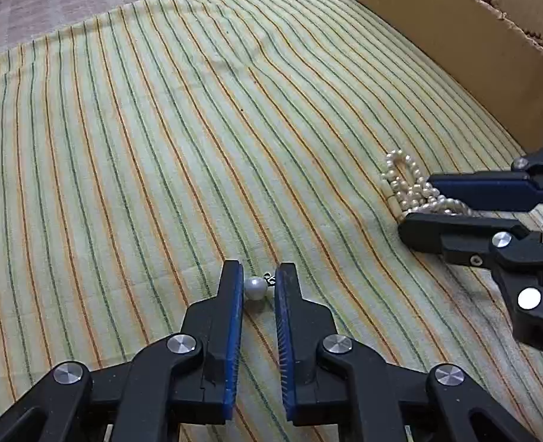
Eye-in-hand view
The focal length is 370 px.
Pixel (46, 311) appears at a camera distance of 11 cm.
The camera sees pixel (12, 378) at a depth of 10 cm.
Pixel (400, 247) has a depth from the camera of 14 cm.
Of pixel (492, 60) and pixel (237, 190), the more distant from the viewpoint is pixel (492, 60).
